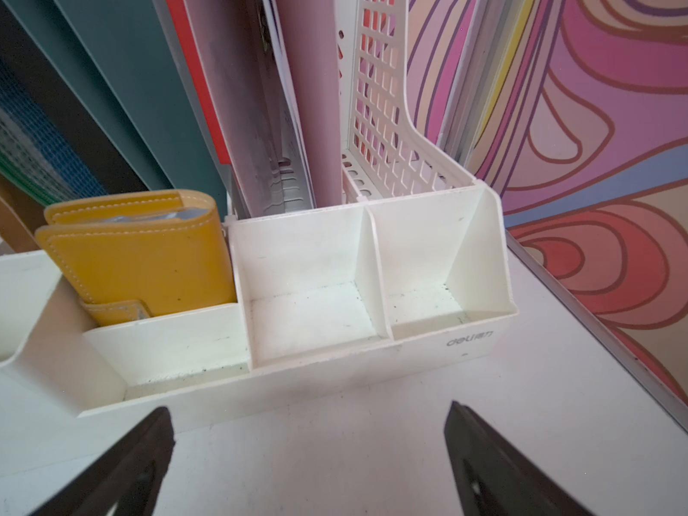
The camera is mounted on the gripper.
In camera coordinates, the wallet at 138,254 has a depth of 12.5 cm.
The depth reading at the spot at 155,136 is 14.0 cm.
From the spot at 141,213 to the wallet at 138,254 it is 1.9 cm.
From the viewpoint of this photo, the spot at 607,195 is 25.1 cm away.
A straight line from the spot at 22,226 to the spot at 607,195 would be 39.7 cm long.
